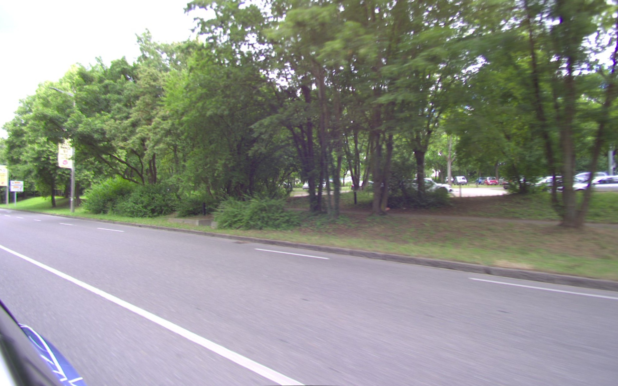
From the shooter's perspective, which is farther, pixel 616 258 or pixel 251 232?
pixel 251 232

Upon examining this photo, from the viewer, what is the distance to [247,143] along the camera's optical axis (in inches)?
654

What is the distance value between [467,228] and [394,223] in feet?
8.54

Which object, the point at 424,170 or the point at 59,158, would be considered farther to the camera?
the point at 59,158

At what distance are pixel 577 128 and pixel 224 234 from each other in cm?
1178

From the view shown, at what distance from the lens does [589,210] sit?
8670 millimetres

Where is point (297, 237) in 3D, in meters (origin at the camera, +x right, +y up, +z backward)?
(-0.23, -1.62, -11.66)

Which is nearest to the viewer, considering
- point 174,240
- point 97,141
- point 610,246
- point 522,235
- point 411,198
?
point 610,246

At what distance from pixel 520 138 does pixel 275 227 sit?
1552 centimetres

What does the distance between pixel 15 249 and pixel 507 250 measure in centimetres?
1464

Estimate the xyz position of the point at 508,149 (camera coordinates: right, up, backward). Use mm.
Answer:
(10111, 2057, -15904)

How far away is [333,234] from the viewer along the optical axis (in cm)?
1222

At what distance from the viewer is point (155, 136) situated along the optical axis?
1769 cm

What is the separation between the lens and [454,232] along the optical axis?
33.9 feet

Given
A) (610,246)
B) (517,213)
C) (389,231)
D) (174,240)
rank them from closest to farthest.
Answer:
(610,246) → (389,231) → (174,240) → (517,213)

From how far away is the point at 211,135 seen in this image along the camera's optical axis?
587 inches

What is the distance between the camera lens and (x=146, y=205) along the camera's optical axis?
22074 millimetres

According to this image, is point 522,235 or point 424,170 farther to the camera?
point 424,170

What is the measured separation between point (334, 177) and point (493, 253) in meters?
6.65

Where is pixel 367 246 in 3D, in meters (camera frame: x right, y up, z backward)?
(1.86, -1.55, -9.42)

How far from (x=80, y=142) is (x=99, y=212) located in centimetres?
778

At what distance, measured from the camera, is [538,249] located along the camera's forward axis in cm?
801

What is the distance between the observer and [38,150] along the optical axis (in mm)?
33243
